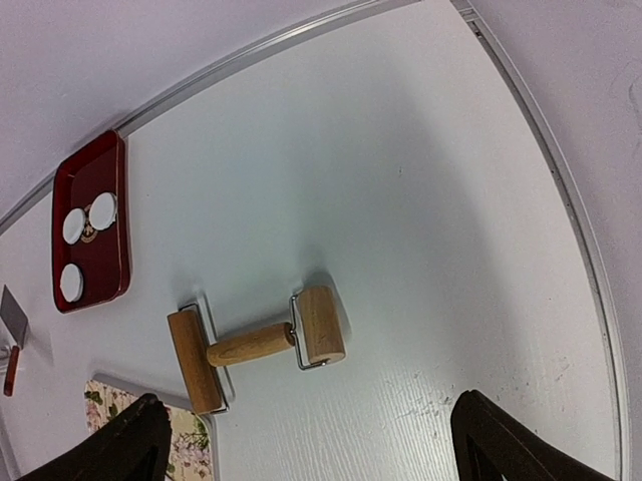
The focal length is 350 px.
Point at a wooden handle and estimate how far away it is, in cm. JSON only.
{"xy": [266, 341], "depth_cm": 28.7}
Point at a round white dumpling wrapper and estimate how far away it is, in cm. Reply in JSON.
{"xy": [103, 207], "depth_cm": 40.5}
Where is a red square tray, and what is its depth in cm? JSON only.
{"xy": [94, 170], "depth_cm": 43.9}
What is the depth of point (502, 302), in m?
0.263
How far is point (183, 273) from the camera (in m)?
0.359
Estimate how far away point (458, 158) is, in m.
0.291
